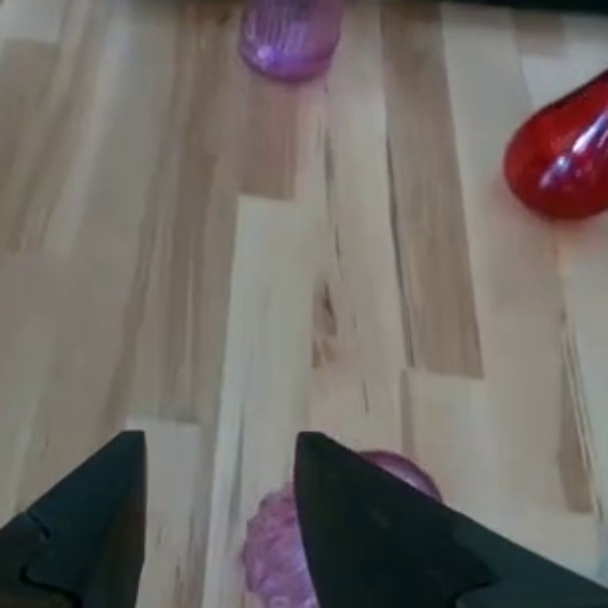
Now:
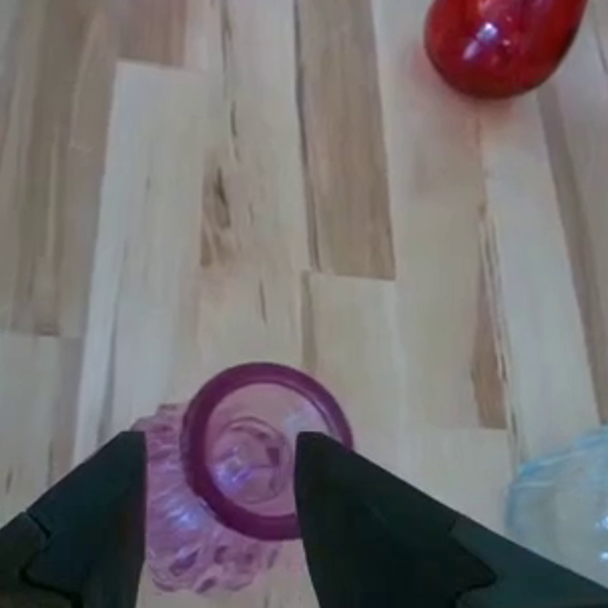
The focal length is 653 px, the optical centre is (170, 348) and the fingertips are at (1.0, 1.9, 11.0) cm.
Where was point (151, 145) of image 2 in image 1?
[268, 266]
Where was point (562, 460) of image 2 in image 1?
out of view
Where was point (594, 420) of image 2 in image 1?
out of view
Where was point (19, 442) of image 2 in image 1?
[167, 510]
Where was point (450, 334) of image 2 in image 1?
[536, 426]
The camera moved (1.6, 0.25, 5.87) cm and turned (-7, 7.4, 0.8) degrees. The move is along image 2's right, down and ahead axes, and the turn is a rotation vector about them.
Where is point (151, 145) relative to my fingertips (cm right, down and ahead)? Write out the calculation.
Match in image 1: (268, 266)
Lens distortion: small
Without the rotation = (268, 266) rotated by (7, -7.4, -0.8) degrees = (182, 184)
Parallax in y = 184 − 145 = 39 px
Pixels from centre = 184 − 348 = -164 px
Depth = (focal length × move down − pixels from centre × move ahead) ÷ parallax = (653 × 0.25 − (-164) × 5.87) ÷ 39 = (163.25 − (-962.68)) ÷ 39 = 1125.93 ÷ 39 = 28.9 cm
Right of the camera = (x − centre x) × depth ÷ focal length = (151 − 170) × 28.9 ÷ 653 = -0.8 cm
Down from the camera = (y − centre y) × depth ÷ focal length = (145 − 348) × 28.9 ÷ 653 = -9.0 cm
Offset = (right, down, depth) − fingertips = (-0.8, -9.0, 28.9) − (1.0, 1.9, 11.0) = (-1.8, -10.9, 17.9) cm
Between the fingers? no
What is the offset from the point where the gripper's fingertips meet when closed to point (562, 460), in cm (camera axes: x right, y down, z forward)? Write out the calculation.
Match in image 1: out of view, so can't triangulate
Depth ≈ 23.8 cm
Right of the camera ≈ 14.5 cm
Down from the camera ≈ 4.1 cm
Offset = (right, down, depth) − fingertips = (14.5, 4.1, 23.8) − (1.0, 1.9, 11.0) = (13.5, 2.2, 12.8) cm
Between the fingers? no
